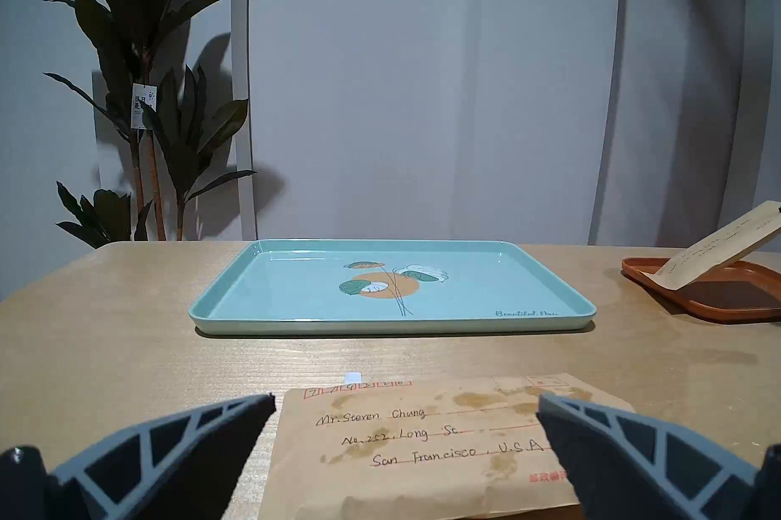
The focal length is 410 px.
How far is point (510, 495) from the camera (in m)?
0.160
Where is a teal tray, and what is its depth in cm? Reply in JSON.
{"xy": [287, 286], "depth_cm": 40.5}
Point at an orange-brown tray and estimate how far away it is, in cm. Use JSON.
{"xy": [740, 292], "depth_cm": 44.2}
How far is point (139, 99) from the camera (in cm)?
102.4
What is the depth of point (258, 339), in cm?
30.6
